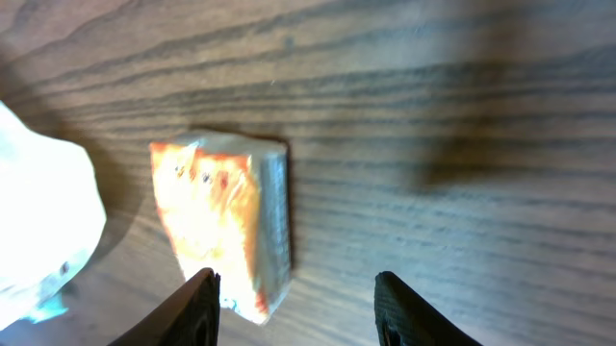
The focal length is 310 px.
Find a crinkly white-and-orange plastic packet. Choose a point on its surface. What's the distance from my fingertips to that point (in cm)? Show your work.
Where the fingertips would meet: pixel (304, 286), depth ≈ 9.5 cm
Crinkly white-and-orange plastic packet: pixel (218, 171), depth ≈ 11.1 cm
Ahead = object depth - fingertip depth = 11.1 - 9.5 = 1.6 cm
Right of the fingertips ≈ -3.1 cm
Down from the fingertips ≈ -3.5 cm
Total distance = sqrt(ahead^2 + right^2 + down^2) = sqrt(1.6^2 + (-3.1)^2 + (-3.5)^2) = 4.9 cm
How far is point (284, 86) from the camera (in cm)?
11.5
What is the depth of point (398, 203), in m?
0.115
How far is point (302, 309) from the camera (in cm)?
16.4
